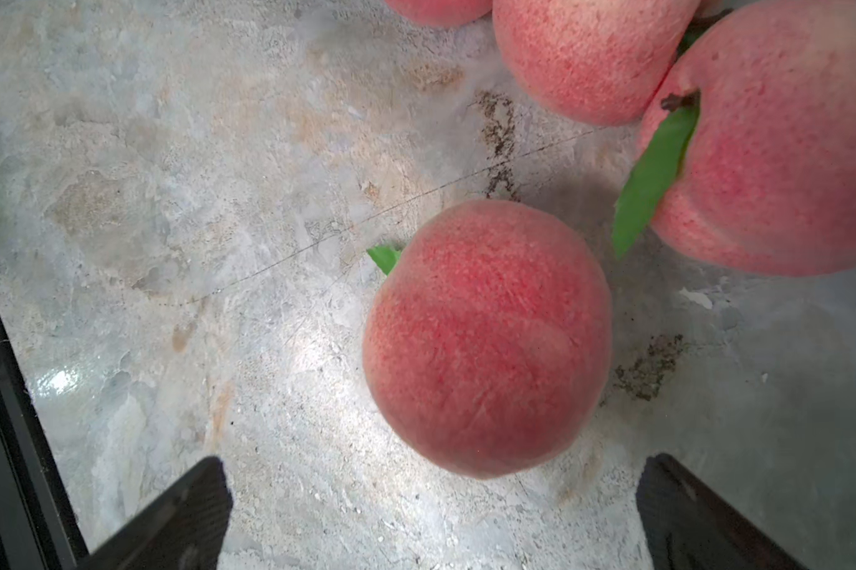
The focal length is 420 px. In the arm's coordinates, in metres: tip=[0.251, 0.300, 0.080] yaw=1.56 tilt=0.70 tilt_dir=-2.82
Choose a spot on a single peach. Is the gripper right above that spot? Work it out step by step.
Single peach: at (486, 336)
Going straight down, the gripper lands at: (445, 458)
Offset right in the image ≈ 0.013 m
Offset up in the image ≈ 0.029 m
Image right, in the arm's axes = (cos(yaw), sin(yaw)) = (cos(1.56), sin(1.56)) = (0.011, 1.000)
Image up, in the arm's axes = (-sin(yaw), cos(yaw)) = (-1.000, 0.011)
Move = offset right × image right + offset up × image up = 0.013 × (0.011, 1.000) + 0.029 × (-1.000, 0.011) = (-0.029, 0.013) m
Target = tip + move = (0.251, 0.300) + (-0.029, 0.013) = (0.222, 0.313) m
Length of the move = √((-0.029)² + 0.013²) = 0.032 m
Lined up (within 0.02 m)? 0.032 ≥ 0.02, so no
